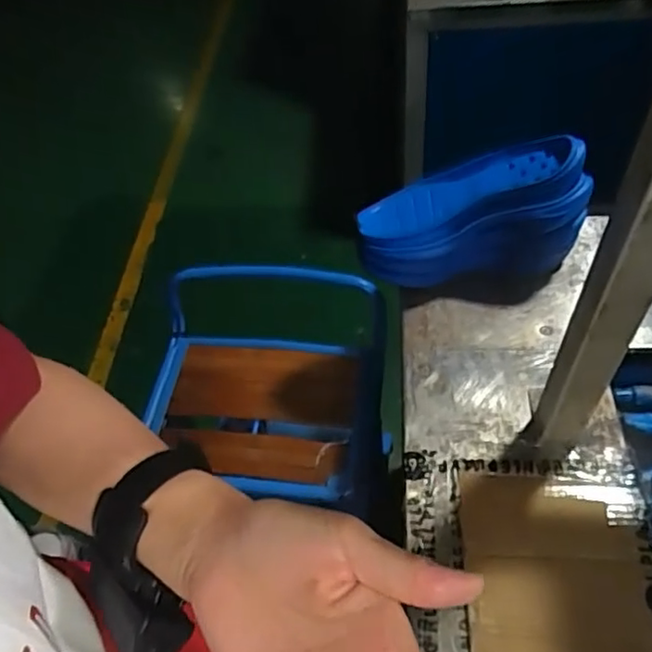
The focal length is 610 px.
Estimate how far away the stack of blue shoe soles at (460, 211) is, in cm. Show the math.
Endpoints: (360, 248), (591, 196)
True size ≈ 30.3 cm
Apparent size = √((591 − 360)² + (248 − 196)²) = 237 px
Depth = focal length × true size ÷ apparent size = 610 × 30.3 ÷ 237 = 78.0 cm
